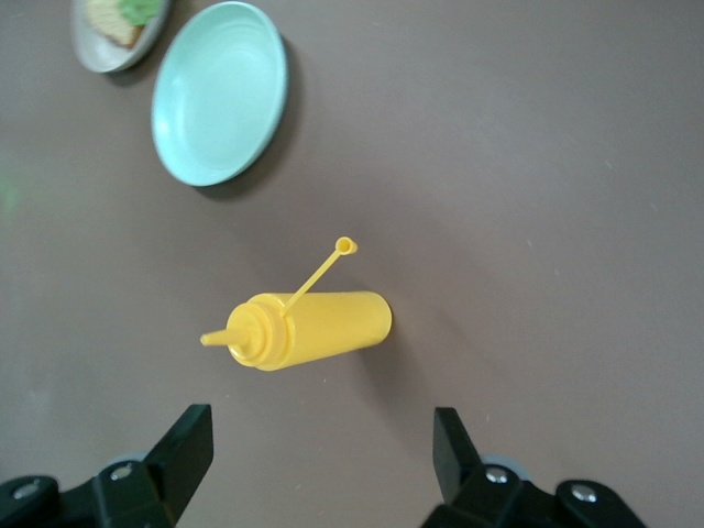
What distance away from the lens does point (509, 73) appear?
0.325 metres

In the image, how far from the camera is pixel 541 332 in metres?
0.305

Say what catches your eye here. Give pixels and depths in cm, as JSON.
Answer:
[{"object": "yellow squeeze bottle", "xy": [314, 329], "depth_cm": 26.7}, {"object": "mint-green plate", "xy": [220, 95], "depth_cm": 47.8}]

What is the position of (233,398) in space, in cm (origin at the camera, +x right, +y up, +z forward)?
(-13.0, -14.3, 45.5)

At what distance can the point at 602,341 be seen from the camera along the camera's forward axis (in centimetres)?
28.6

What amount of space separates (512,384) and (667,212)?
154 millimetres

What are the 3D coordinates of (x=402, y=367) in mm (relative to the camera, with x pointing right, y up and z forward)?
(40, -86, 358)

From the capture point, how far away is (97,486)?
0.339ft

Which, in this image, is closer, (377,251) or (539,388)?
(539,388)

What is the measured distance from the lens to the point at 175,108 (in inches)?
20.08

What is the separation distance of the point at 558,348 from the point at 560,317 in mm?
22

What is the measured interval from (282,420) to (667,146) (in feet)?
1.268

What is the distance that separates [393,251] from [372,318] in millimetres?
67

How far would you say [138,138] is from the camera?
0.562 meters

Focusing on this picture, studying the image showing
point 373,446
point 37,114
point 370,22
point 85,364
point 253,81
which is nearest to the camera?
point 373,446

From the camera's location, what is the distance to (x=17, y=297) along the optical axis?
0.712 metres

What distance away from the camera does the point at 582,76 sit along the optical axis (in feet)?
0.983

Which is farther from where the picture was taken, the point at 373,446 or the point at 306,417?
the point at 306,417
